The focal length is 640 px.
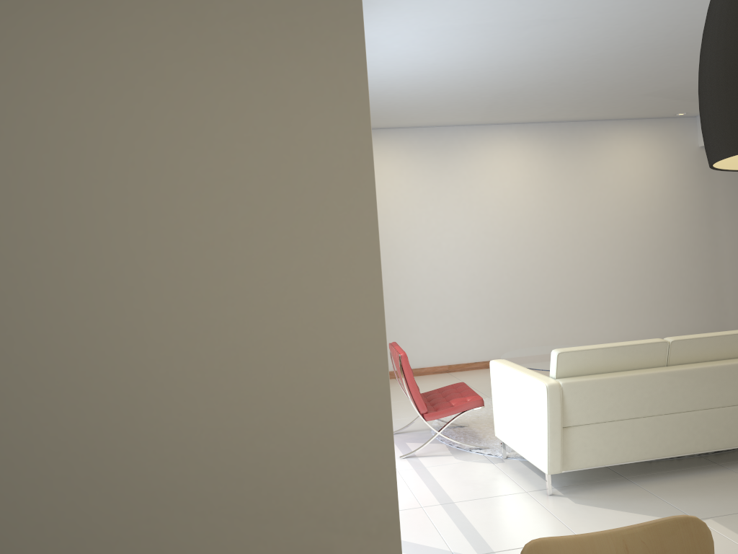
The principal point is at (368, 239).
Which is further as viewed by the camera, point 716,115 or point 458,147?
point 458,147

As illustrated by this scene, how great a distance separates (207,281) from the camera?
6.85 ft

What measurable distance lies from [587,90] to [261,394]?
5912mm

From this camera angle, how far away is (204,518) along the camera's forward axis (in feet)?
6.76

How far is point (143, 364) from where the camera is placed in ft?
6.71

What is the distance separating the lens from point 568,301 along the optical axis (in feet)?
28.0

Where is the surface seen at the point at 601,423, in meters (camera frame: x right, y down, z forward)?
(1.47, 1.16, 4.02)

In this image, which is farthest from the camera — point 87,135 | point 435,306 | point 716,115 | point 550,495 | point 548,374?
point 435,306

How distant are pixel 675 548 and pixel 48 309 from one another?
74.8 inches

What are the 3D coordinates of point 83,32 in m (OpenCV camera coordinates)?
(-0.92, -0.66, 2.05)

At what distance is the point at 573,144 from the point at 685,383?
511 cm

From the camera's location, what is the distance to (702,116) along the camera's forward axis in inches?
33.7

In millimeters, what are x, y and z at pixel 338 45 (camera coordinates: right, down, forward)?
(-105, -663, 2188)

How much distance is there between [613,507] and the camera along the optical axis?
380 cm

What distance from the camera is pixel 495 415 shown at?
4.81 m

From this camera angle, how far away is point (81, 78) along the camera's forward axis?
2.04 m

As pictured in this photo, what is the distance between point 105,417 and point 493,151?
7082mm

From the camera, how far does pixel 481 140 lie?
8404mm

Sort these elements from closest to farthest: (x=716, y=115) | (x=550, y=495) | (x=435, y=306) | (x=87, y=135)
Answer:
(x=716, y=115) → (x=87, y=135) → (x=550, y=495) → (x=435, y=306)

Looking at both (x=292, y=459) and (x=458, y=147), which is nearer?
(x=292, y=459)

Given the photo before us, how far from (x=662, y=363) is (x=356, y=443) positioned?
278 centimetres

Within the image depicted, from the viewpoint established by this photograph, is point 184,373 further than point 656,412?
No

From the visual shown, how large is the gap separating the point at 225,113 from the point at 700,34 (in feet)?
15.1
